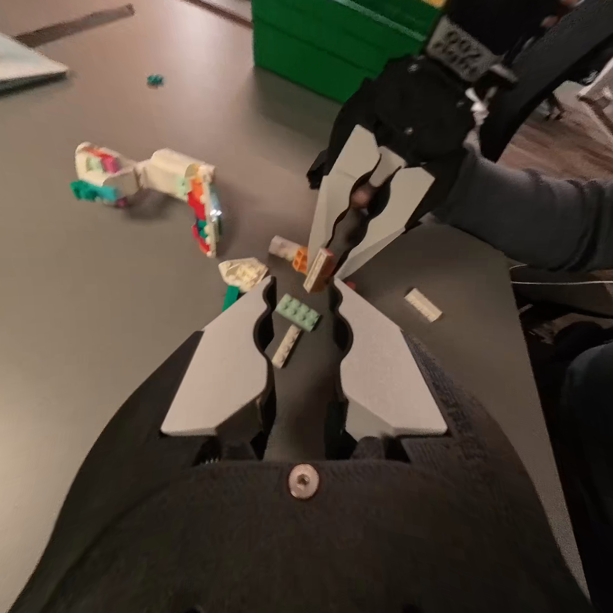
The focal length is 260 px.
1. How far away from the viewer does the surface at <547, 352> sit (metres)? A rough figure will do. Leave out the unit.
0.38
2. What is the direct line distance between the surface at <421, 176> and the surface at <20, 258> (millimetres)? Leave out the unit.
274
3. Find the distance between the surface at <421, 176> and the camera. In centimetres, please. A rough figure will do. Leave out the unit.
18
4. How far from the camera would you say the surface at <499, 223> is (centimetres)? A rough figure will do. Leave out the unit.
29
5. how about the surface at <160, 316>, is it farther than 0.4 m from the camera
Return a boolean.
False
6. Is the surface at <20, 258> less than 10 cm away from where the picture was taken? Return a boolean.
False
